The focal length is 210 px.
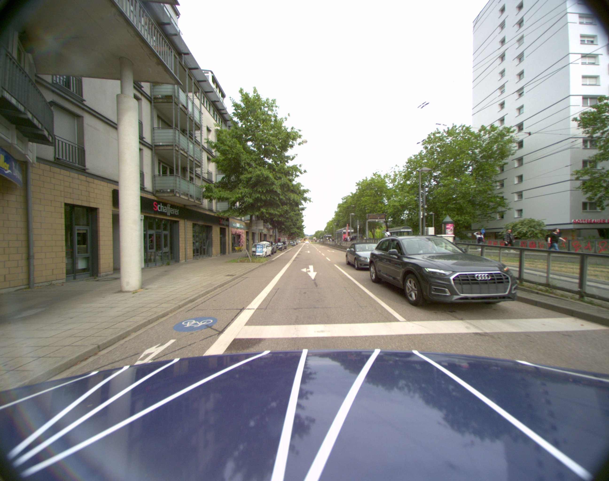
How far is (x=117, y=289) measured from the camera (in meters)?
7.49

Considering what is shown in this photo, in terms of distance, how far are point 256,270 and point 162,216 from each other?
6.58 meters

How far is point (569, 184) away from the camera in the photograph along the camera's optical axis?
2812cm

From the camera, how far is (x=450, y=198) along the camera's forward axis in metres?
35.2

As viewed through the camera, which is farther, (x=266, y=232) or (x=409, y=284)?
(x=266, y=232)

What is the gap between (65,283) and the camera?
8.10m

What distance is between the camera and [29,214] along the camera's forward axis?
6847mm

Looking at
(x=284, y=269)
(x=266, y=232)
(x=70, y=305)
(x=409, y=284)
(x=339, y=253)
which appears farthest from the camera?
(x=266, y=232)

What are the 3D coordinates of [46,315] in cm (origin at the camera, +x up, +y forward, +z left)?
(-164, 482, 584)

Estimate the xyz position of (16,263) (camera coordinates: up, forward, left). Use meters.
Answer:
(-0.63, 6.59, 8.92)

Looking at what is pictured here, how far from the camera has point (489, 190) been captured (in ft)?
111

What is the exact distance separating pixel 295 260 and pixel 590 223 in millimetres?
37042

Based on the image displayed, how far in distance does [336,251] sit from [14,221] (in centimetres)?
3069

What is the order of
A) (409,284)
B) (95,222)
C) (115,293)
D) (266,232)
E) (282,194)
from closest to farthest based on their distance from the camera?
(409,284) < (115,293) < (95,222) < (282,194) < (266,232)

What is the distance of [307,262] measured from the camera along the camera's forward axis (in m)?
18.4

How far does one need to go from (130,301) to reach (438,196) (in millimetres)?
43315

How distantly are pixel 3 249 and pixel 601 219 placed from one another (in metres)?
52.7

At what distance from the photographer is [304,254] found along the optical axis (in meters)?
26.1

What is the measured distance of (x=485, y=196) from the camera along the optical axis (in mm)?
34014

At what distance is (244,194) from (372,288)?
1090 cm

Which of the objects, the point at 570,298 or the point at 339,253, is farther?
the point at 339,253

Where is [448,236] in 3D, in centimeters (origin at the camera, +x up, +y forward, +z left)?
(100, 3296, -2205)

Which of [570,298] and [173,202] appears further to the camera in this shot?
[173,202]
